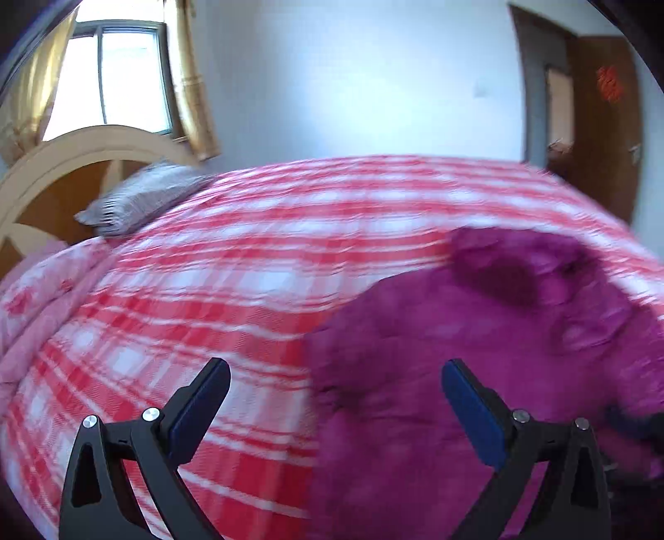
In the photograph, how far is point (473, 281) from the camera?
22.7 cm

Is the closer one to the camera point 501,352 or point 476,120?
point 501,352

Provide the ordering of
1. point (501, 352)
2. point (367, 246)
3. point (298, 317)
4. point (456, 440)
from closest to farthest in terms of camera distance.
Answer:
point (456, 440) → point (501, 352) → point (298, 317) → point (367, 246)

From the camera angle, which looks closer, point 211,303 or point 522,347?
point 522,347

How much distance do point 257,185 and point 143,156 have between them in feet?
2.628

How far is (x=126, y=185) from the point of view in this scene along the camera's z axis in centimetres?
74.9

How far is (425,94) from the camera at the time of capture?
145.6 cm

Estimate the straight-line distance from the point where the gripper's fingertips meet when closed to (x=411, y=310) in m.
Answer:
0.108

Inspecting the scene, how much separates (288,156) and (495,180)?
5.715 feet

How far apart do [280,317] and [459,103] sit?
6.968 ft

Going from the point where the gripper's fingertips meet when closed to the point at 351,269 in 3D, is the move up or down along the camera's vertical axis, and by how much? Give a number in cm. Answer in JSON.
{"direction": "up", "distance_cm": 5.5}

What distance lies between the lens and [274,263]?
0.366m

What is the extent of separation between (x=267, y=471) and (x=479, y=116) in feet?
7.596

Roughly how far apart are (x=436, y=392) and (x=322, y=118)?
208.6 centimetres

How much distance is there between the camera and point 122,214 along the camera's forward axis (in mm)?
627

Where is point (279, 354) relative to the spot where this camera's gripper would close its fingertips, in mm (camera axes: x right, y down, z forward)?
(-53, 33, 107)

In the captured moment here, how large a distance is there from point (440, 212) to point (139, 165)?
1369 millimetres

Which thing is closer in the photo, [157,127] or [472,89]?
[157,127]

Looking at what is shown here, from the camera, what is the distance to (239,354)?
9.48 inches

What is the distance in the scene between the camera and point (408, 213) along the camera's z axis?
45.8cm

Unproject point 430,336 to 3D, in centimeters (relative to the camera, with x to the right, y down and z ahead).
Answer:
(7.6, 4.1, 19.0)

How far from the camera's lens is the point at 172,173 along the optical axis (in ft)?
2.972

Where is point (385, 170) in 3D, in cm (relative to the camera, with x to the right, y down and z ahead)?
(16.4, -36.8, 75.4)

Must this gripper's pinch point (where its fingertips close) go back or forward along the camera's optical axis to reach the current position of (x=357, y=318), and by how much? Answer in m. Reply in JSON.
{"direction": "forward", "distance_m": 0.091}

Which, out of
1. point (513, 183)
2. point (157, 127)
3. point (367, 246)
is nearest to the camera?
point (367, 246)

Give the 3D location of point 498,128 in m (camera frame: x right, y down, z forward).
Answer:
(1.342, -1.283, 1.472)

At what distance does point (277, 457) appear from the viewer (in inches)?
6.10
